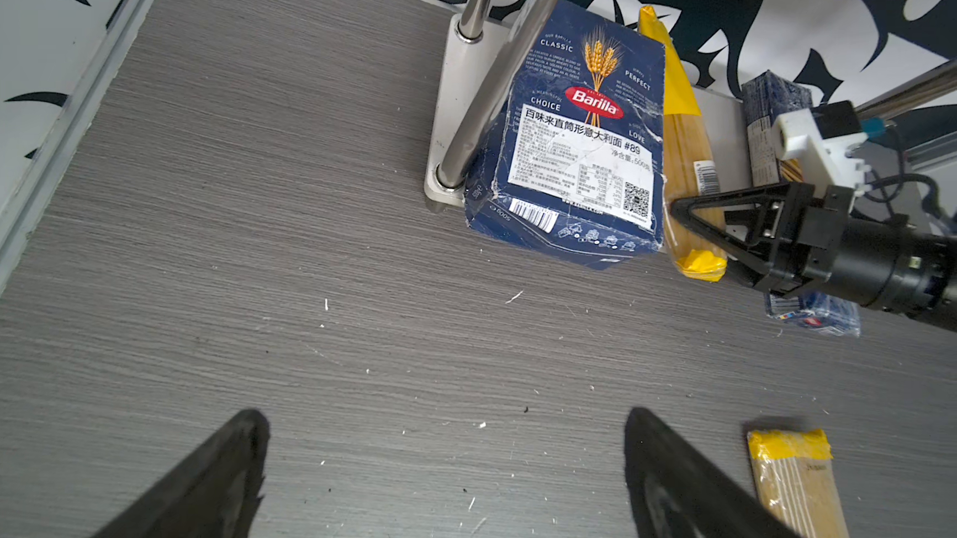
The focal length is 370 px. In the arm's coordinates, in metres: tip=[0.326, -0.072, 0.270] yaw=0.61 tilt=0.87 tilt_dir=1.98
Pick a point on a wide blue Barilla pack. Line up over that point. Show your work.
Wide blue Barilla pack: pixel (565, 176)
Going straight down, the gripper lands at: (369, 396)
Error right in the picture ≈ 0.126 m
Error up in the picture ≈ 0.146 m
Picture right, in the arm's axes = (cos(yaw), sin(yaw)) = (cos(0.61), sin(0.61)) = (0.820, 0.573)
Picture up, in the arm's axes = (-sin(yaw), cos(yaw)) = (-0.573, 0.820)
Move = error right × picture right + error up × picture up = 0.126 × (0.820, 0.573) + 0.146 × (-0.573, 0.820) = (0.020, 0.192) m
New position = tip + move = (0.326, -0.072) + (0.020, 0.192) = (0.346, 0.120) m
Distance to move = √(0.020² + 0.192²) = 0.193 m
Lined up to begin with (within 0.02 m)? 0.193 ≥ 0.02, so no
